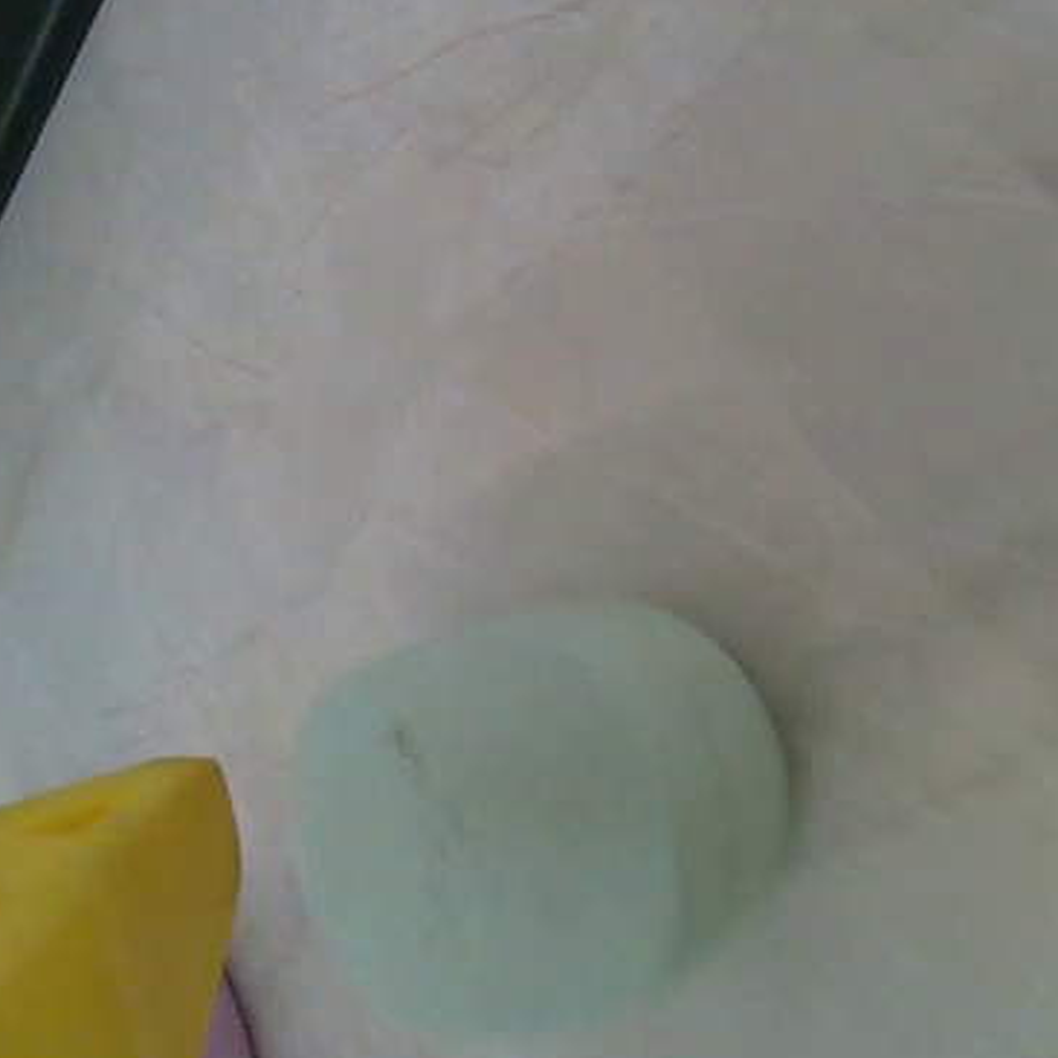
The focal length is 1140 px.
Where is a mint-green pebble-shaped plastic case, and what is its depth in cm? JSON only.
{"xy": [540, 813], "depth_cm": 10.6}
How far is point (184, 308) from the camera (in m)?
0.192
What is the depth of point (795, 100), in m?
0.119
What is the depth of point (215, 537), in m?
0.187
